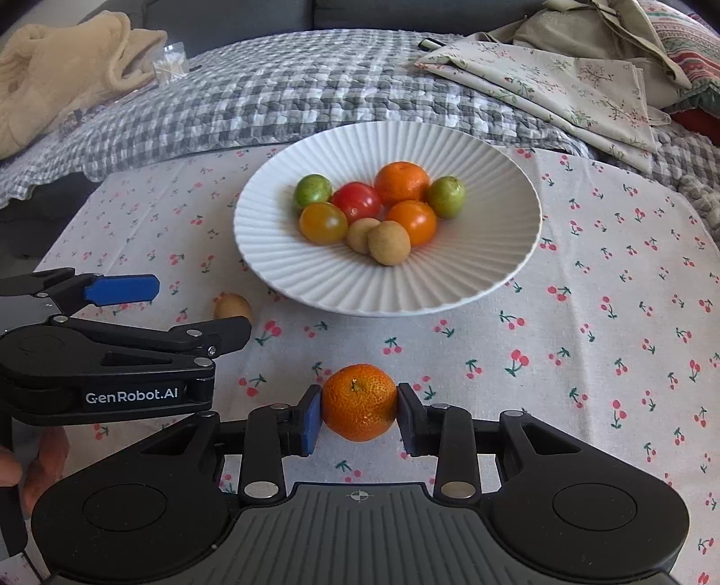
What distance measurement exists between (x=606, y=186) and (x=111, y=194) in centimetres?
60.5

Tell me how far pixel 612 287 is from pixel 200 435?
0.27m

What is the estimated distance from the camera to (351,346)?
0.20 meters

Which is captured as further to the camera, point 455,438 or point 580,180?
point 580,180

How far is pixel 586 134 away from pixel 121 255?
514 millimetres

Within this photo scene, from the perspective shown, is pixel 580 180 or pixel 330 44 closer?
pixel 580 180

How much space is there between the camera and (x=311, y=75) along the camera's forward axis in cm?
33.8

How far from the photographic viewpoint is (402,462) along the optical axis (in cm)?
16.0

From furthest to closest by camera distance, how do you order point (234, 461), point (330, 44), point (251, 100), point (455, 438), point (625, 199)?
point (330, 44) → point (251, 100) → point (625, 199) → point (234, 461) → point (455, 438)

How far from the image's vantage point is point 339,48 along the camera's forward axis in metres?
0.43

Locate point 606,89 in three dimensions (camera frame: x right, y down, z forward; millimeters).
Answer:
(337, -305, 290)

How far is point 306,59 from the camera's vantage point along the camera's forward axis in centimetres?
37.7

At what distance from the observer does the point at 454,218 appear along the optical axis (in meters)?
0.24

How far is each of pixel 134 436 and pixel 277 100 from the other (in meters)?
0.37

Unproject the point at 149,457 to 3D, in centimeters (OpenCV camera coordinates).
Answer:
(-4.8, 3.3, 6.0)

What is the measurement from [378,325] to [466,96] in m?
0.29

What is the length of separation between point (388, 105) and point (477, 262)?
23.1 centimetres

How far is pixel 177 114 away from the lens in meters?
0.36

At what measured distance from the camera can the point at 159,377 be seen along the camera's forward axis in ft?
0.33

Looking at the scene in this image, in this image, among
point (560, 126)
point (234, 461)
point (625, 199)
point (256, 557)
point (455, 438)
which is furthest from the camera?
point (560, 126)

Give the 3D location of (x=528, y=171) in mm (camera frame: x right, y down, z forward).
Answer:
(158, -133, 270)

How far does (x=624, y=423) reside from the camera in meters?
0.15

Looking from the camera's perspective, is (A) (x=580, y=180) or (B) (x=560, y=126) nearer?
(A) (x=580, y=180)
